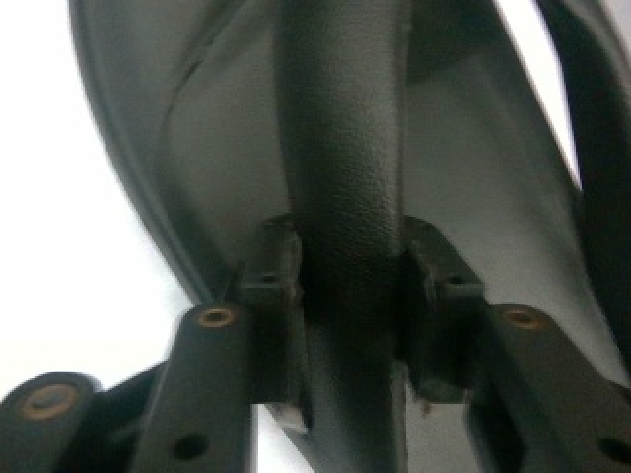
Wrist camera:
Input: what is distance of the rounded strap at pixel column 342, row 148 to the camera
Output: 8.7 centimeters
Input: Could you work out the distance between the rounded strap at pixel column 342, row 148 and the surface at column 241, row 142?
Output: 4.2 centimeters
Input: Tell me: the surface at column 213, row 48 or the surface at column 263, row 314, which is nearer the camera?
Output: the surface at column 263, row 314
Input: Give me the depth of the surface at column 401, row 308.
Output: 9.3 centimeters
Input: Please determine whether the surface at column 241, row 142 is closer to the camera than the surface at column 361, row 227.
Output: nope
